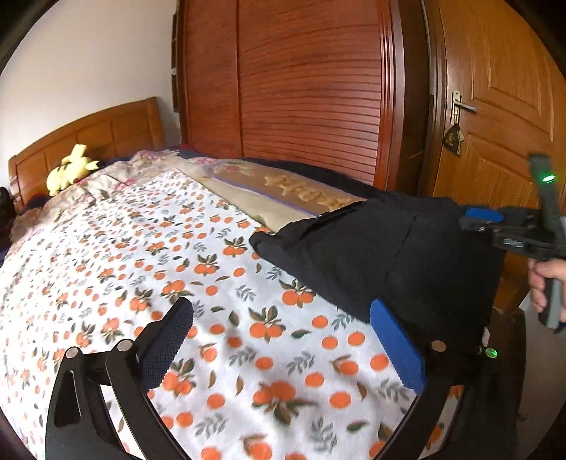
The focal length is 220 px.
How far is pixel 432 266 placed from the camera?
0.636 feet

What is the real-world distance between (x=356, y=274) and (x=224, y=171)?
0.589 metres

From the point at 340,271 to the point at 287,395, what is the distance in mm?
154

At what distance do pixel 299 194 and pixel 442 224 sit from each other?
1.197 ft

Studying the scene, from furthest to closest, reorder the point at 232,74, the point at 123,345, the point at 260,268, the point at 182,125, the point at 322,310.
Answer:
the point at 182,125
the point at 232,74
the point at 260,268
the point at 322,310
the point at 123,345

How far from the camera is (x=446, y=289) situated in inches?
6.76

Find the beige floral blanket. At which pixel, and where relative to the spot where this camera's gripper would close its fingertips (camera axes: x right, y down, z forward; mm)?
[290,191], offset (24, -155, 422)

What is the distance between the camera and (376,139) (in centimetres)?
53.3

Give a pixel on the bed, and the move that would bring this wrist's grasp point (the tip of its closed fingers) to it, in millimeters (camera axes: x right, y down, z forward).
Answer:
(106, 265), offset (-408, 30, 253)

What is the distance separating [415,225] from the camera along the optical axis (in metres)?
0.243

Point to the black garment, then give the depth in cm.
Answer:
(382, 255), 23.5 cm

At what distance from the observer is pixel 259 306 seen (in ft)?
0.992

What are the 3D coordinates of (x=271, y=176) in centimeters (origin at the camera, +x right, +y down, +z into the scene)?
(-3.1, -18.5, 63.0)

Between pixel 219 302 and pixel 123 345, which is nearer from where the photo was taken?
pixel 123 345

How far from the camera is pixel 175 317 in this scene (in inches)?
3.52

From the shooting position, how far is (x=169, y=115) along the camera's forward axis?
61.76 inches

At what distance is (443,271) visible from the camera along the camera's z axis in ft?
0.605

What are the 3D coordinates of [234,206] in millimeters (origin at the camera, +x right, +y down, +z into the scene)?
(-114, -77, 518)

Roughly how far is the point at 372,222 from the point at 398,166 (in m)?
0.365

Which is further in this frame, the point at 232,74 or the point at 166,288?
the point at 232,74
